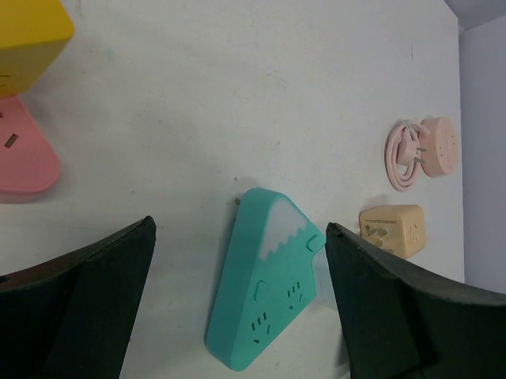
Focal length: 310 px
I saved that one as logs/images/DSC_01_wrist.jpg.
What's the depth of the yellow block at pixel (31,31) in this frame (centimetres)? 10.2 cm.
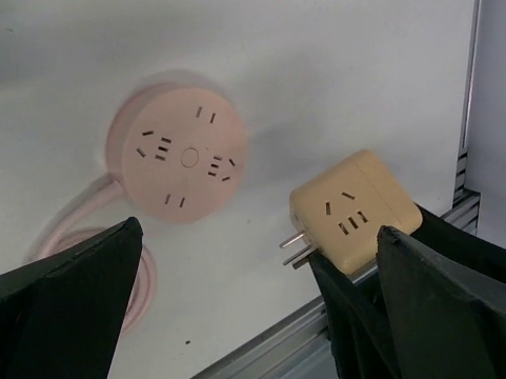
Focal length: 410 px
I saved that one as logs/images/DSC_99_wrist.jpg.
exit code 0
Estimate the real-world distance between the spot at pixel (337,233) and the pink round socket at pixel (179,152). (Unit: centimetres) 13.1 cm.
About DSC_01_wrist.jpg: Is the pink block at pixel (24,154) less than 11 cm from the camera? No.
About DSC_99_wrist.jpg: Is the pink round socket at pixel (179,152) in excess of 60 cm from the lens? No.
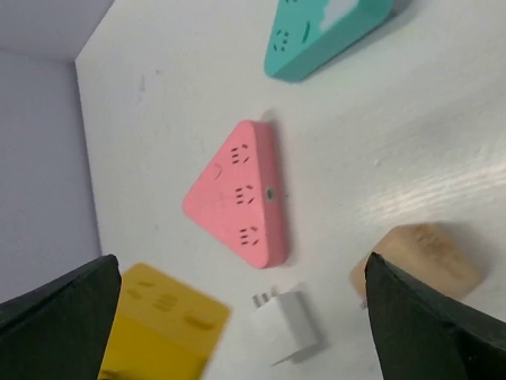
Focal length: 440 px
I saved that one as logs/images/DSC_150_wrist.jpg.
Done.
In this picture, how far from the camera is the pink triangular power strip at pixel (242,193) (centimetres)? 45.3 cm.
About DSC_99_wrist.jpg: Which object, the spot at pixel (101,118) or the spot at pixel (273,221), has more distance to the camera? The spot at pixel (273,221).
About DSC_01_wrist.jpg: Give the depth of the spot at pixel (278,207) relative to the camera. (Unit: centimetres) 22.8 cm.
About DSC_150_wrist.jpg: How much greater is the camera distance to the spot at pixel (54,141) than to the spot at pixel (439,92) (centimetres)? 51.9 cm.
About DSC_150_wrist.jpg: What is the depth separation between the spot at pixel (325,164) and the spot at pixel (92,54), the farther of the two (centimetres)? 42.2 cm.
